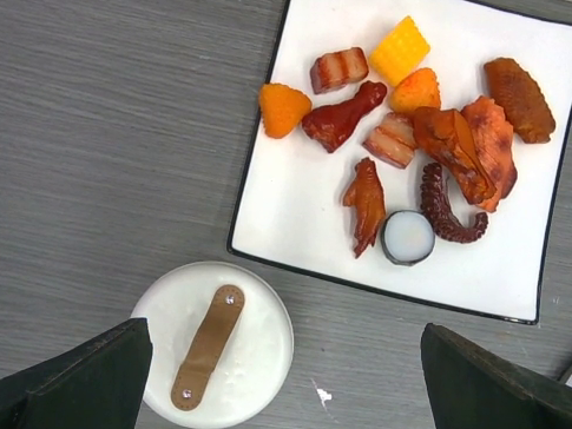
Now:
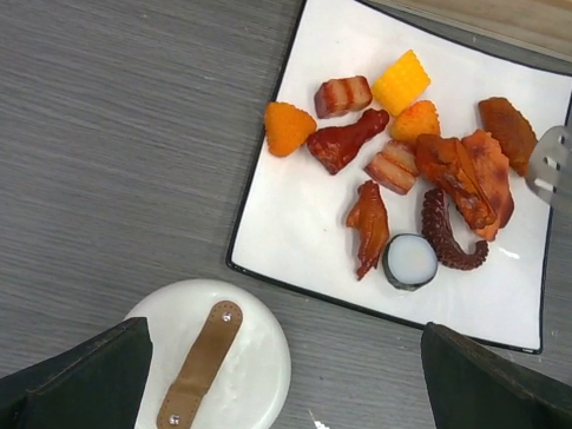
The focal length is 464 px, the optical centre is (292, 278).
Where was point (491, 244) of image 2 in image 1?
[491, 215]
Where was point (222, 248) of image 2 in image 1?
[224, 230]
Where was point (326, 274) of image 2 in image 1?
[324, 253]
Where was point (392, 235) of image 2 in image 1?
[388, 212]
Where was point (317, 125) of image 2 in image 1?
[313, 104]
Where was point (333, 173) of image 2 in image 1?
[330, 152]
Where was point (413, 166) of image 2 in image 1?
[411, 139]
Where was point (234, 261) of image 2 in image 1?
[234, 246]
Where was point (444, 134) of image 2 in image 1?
[443, 105]
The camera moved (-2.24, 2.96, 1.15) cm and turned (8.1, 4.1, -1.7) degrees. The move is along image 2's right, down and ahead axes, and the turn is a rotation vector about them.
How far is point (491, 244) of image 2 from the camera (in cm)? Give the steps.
In image 1: (491, 215)
Lens distortion: small
With the camera's turn undone = (491, 215) rotated by (-8.1, -4.1, 1.7) degrees = (452, 287)
Shift in y = 287 − 244 = 43 px
Pixels from centre = 287 − 278 = 9 px
Depth = (focal length × move down − pixels from centre × move ahead) / shift = (464 × 2.96 − 9 × 1.15) / 43 = (1373.44 − 10.35) / 43 = 1363.09 / 43 = 31.7 cm
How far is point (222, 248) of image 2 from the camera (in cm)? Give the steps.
In image 1: (224, 230)
Lens distortion: small
With the camera's turn undone = (224, 230) rotated by (-8.1, -4.1, 1.7) degrees = (191, 293)
Shift in y = 293 − 248 = 45 px
Pixels from centre = 293 − 278 = 15 px
Depth = (focal length × move down − pixels from centre × move ahead) / shift = (464 × 2.96 − 15 × 1.15) / 45 = (1373.44 − 17.25) / 45 = 1356.19 / 45 = 30.1 cm
